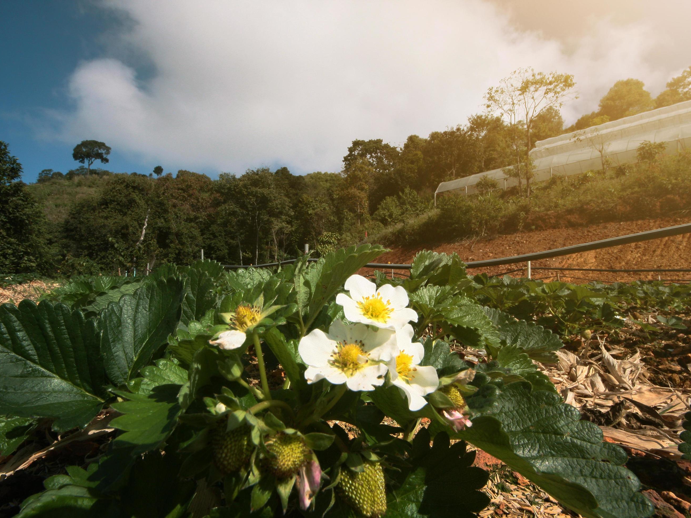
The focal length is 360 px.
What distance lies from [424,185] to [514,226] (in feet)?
60.1

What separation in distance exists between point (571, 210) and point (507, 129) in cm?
887

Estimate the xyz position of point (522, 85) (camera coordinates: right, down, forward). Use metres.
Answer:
(9.04, -8.86, 18.39)

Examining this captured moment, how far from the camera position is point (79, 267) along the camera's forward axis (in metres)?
19.0

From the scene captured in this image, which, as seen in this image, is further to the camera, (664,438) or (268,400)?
(664,438)

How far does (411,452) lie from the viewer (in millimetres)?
591

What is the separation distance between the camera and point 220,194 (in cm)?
3597

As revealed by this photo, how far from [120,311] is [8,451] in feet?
1.20

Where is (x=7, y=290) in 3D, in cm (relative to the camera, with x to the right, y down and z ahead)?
(-516, 48, 529)

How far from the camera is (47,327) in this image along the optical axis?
662mm

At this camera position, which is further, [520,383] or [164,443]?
[520,383]

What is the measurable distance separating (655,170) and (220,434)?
20145mm

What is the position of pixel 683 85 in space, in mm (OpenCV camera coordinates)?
(25957, -13313, 27953)

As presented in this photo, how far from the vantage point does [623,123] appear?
76.3 feet

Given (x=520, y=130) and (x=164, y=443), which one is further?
(x=520, y=130)

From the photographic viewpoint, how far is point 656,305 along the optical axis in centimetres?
229

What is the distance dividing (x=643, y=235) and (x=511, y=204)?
57.4 feet

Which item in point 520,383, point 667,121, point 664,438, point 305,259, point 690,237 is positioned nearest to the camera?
point 520,383

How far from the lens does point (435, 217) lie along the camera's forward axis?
19223 mm

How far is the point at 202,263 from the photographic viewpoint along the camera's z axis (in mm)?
1442

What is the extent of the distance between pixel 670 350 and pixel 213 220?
3768 centimetres

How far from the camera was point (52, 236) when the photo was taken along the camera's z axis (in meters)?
21.1

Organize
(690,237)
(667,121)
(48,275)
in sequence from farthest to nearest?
(667,121) → (48,275) → (690,237)
